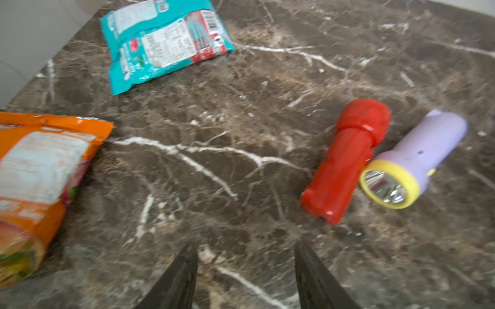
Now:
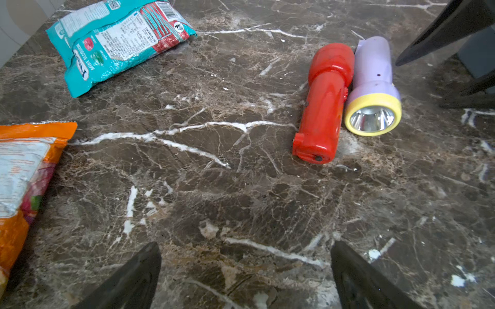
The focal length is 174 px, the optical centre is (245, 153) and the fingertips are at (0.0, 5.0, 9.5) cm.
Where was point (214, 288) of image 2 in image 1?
[200, 308]
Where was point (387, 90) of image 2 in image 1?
[414, 170]
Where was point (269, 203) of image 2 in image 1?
[265, 245]
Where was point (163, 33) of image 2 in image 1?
[202, 46]
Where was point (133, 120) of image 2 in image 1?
[161, 129]
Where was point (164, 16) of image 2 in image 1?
[206, 28]
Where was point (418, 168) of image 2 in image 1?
[427, 251]
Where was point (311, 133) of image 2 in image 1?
[321, 194]
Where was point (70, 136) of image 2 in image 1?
[106, 136]
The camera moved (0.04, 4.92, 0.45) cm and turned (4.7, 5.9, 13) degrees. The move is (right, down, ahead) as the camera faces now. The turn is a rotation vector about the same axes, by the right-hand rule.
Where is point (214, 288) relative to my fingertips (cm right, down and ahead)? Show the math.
Same point in image 1: (200, 308)
Lens distortion: small
With the camera's turn undone = (200, 308) rotated by (-4.7, -5.9, -13) degrees = (218, 349)
Shift in y = 349 - 288 = 61 px
Pixels from centre = 349 - 153 = 196 px
Depth = (focal length × move down - pixels from centre × move ahead) / shift = (174 × 4.92 - 196 × 0.45) / 61 = (856.08 - 88.2) / 61 = 767.88 / 61 = 12.6 cm
Right of the camera ≈ -2.2 cm
Down from the camera ≈ 9.1 cm
Offset = (right, down, depth) - fingertips = (-2.2, 9.1, 12.6) - (0.0, 5.0, 9.5) = (-2.2, 4.1, 3.1) cm
Is that point where the fingertips would close? no
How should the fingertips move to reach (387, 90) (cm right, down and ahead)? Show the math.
Same point in image 1: (414, 170)
Lens distortion: small, but non-square pixels can throw off triangulation
Depth by eye ≈ 15.7 cm
Right of the camera ≈ 12.9 cm
Down from the camera ≈ -5.4 cm
Offset = (right, down, depth) - fingertips = (12.9, -5.4, 15.7) - (0.0, 5.0, 9.5) = (12.9, -10.4, 6.2) cm
Is that point where the fingertips would close? no
